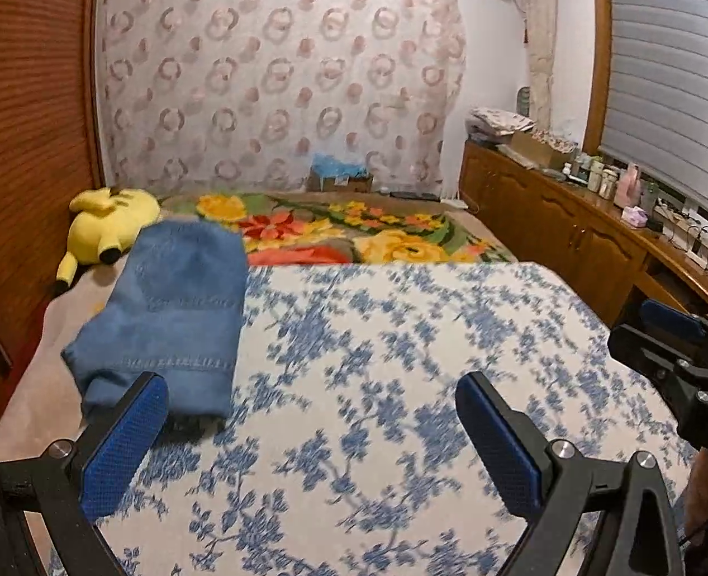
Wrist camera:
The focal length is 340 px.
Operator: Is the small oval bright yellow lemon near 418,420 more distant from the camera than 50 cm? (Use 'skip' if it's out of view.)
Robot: skip
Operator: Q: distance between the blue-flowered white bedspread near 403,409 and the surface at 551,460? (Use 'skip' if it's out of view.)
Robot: My estimate is 23.0 cm.
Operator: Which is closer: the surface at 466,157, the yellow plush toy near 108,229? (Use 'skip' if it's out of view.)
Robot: Should be the yellow plush toy near 108,229.
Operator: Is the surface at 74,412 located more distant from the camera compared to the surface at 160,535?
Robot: Yes.
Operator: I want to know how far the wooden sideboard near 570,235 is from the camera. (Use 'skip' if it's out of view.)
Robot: I'd estimate 137.2 cm.
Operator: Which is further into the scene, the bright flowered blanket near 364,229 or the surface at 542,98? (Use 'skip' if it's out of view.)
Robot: The surface at 542,98, it's more distant.
